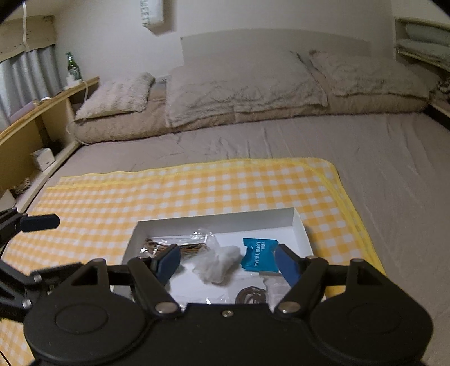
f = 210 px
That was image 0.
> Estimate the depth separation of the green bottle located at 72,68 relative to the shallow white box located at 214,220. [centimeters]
approx. 43.0 cm
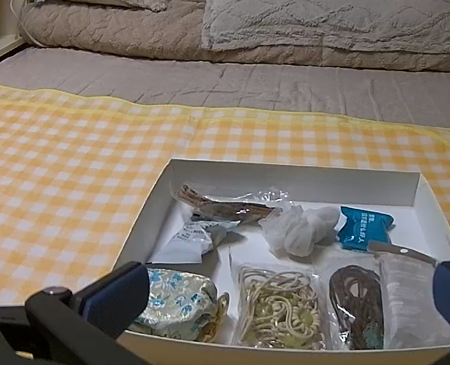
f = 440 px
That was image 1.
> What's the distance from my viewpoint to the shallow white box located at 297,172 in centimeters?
approx. 52.6 cm
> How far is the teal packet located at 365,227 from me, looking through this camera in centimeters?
approx. 46.2 cm
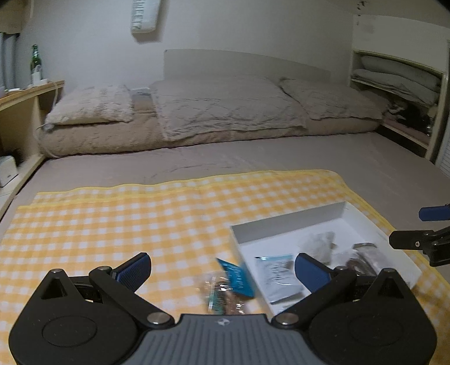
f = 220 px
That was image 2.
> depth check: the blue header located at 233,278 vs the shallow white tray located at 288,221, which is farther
the shallow white tray
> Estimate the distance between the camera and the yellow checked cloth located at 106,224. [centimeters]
approx. 42.3 cm
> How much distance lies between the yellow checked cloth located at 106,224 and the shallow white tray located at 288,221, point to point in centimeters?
approx. 39.1 cm
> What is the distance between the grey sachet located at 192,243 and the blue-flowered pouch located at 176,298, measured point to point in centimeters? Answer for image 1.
approx. 9.4 cm
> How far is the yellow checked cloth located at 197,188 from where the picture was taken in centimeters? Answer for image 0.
approx. 52.8 cm
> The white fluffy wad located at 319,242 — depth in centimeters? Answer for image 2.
approx. 36.4 cm
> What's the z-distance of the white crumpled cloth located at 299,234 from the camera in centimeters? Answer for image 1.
approx. 44.1 cm
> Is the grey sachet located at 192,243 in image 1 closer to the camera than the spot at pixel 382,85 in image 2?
yep
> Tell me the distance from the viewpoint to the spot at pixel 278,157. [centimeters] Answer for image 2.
approx. 79.4 cm
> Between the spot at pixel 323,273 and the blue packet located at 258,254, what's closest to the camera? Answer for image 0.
the spot at pixel 323,273
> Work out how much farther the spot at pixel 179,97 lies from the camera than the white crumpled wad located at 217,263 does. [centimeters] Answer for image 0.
approx. 48.6 cm
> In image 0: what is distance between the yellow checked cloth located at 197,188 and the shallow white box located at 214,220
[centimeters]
approx. 16.0 cm
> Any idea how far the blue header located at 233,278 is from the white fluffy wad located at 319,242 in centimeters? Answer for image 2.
approx. 17.7 cm
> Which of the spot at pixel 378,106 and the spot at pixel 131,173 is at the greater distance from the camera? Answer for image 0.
the spot at pixel 378,106
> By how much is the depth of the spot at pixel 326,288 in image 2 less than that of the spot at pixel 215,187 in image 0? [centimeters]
45.0 cm
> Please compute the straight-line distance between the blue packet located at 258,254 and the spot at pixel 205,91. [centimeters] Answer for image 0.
approx. 71.8 cm
